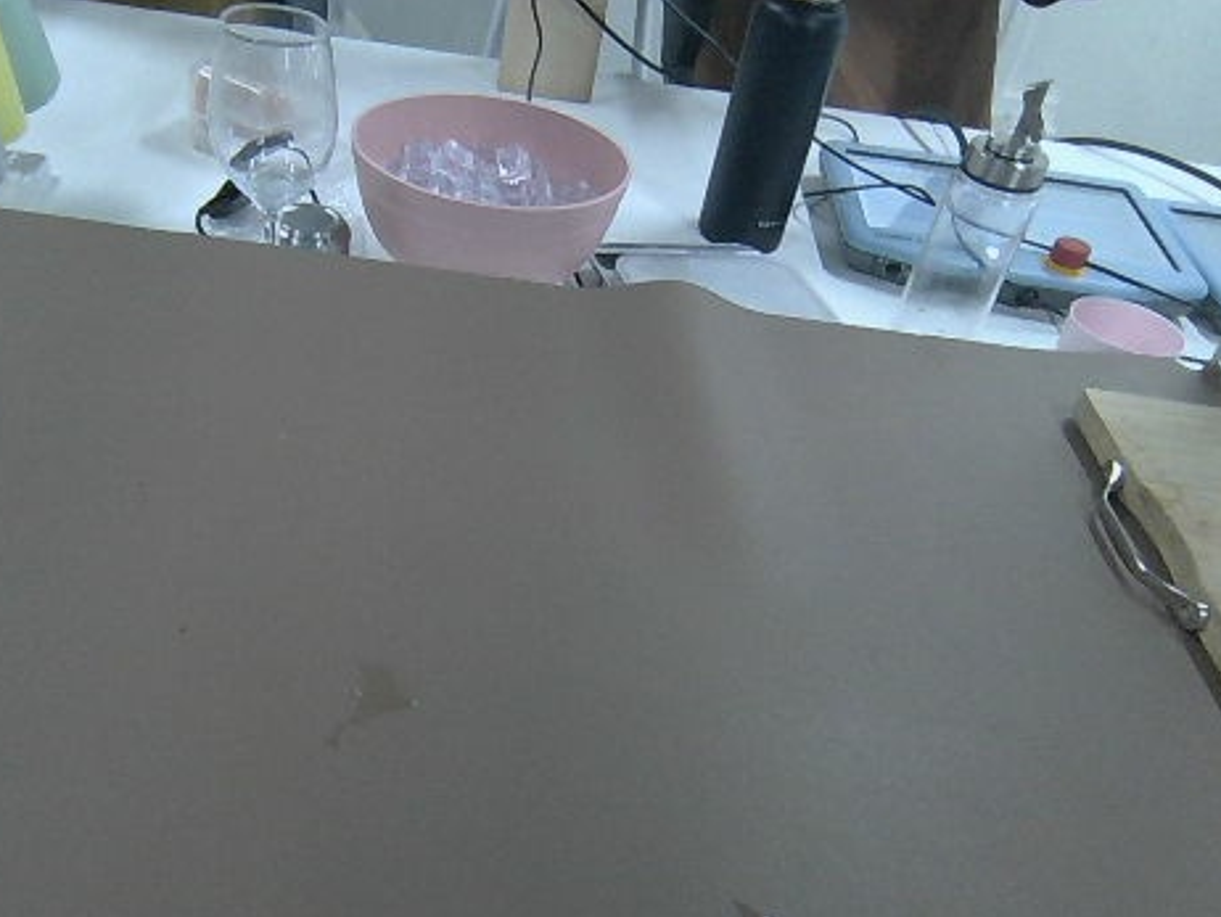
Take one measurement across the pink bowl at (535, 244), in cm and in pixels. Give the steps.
Physical size: about 17.4 cm
Edge pixels: (356, 167), (618, 201)
Size in pixels = sqrt((618 - 356)^2 + (201 - 167)^2) = 264 px
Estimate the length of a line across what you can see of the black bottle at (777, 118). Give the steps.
Physical size: about 6.5 cm
Edge pixels: (730, 104), (811, 129)
Size in pixels = sqrt((811 - 730)^2 + (129 - 104)^2) = 85 px
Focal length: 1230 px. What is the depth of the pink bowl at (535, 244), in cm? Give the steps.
Distance = focal length * physical size / size in pixels = 1230 * 17.4 / 264 = 81.1 cm
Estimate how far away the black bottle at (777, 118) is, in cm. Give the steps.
Distance = focal length * physical size / size in pixels = 1230 * 6.5 / 85 = 94.1 cm
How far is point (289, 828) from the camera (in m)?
0.399
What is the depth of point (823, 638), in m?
0.503
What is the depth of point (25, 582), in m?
0.468
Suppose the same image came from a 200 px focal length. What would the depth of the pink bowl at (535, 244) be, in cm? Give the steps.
Distance = focal length * physical size / size in pixels = 200 * 17.4 / 264 = 13.2 cm
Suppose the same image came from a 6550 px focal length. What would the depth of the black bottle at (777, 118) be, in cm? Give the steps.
Distance = focal length * physical size / size in pixels = 6550 * 6.5 / 85 = 500.9 cm
